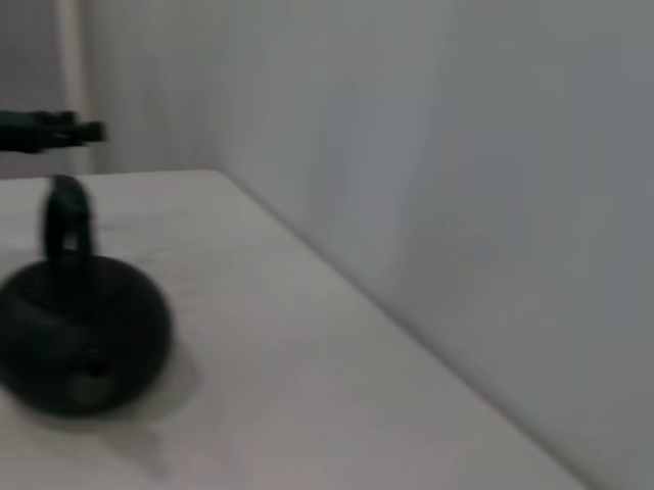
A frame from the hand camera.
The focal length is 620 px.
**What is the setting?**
It looks like a pale table or counter set against a plain light grey wall indoors.

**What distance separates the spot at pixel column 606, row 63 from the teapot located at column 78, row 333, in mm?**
Approx. 359 mm

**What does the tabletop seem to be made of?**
It seems to be a smooth laminate or painted board.

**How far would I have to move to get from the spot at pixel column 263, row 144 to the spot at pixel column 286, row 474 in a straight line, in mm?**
Approx. 433 mm

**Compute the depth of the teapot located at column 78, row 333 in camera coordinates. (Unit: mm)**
Approx. 385 mm

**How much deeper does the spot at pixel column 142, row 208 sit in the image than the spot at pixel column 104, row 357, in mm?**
Approx. 365 mm

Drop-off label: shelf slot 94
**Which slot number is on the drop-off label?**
The drop-off label says slot 94.

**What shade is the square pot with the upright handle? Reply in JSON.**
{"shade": "black", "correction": "the pot is round, not square"}

